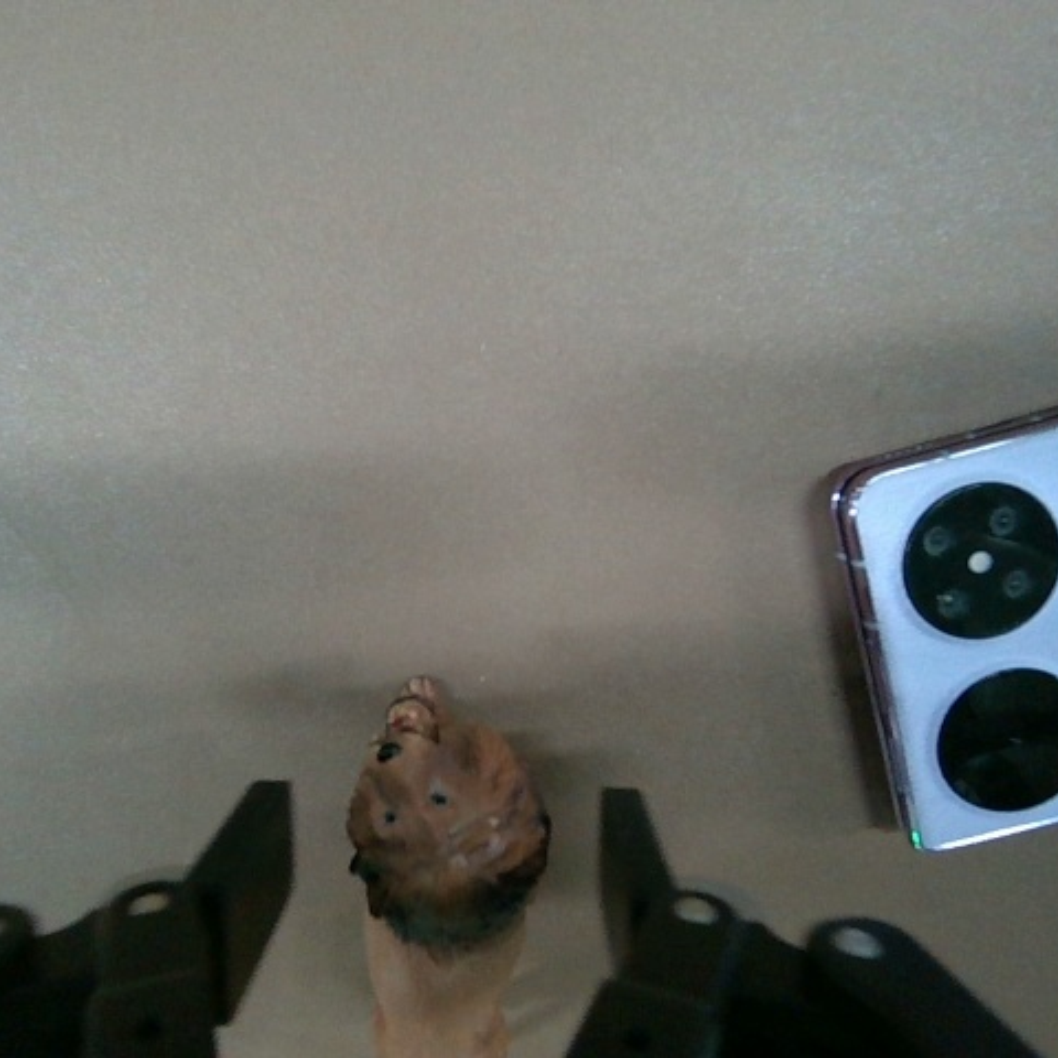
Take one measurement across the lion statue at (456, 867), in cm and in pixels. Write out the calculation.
Real size ≈ 3.0 cm
Edge pixels: (351, 867), (545, 867)
Apparent size = 545 − 351 = 194 px
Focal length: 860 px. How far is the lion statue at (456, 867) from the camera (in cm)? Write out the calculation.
Distance from the camera = focal length × real size ÷ apparent size = 860 × 3.0 ÷ 194 = 13.3 cm
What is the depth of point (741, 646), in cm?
18.9
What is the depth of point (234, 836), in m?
0.136
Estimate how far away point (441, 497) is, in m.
0.185
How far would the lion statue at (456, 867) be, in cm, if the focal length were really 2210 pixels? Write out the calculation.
Distance from the camera = focal length × real size ÷ apparent size = 2210 × 3.0 ÷ 194 = 34.2 cm
